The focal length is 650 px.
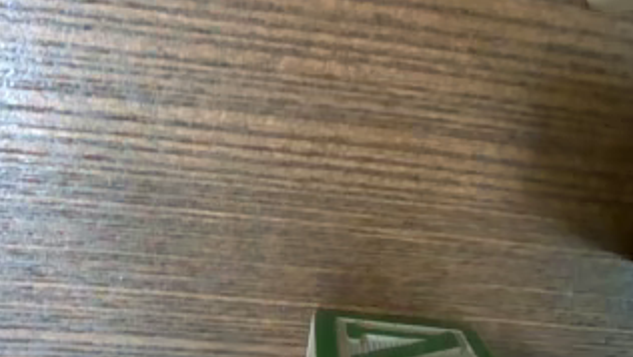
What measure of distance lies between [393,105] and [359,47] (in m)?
0.01

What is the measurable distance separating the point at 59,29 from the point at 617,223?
0.10 meters

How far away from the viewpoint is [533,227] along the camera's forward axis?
11.7 centimetres

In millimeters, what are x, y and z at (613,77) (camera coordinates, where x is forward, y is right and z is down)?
(114, 55, -19)

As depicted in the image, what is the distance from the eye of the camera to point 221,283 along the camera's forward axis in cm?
12.0

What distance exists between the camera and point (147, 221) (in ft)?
0.39

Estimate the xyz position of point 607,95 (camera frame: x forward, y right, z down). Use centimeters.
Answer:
(11.4, 5.4, -1.5)

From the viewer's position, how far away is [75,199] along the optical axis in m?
0.12

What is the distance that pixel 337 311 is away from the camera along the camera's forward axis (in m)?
0.12

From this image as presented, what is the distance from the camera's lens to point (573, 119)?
0.376ft

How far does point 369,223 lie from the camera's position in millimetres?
118

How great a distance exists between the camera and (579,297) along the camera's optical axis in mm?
119

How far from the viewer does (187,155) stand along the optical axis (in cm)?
11.7

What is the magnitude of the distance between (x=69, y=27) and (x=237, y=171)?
3.6cm

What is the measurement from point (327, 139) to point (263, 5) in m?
0.03

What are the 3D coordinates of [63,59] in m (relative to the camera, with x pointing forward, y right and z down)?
(0.115, -0.041, -0.020)

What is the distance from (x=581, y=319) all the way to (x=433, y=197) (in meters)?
0.04
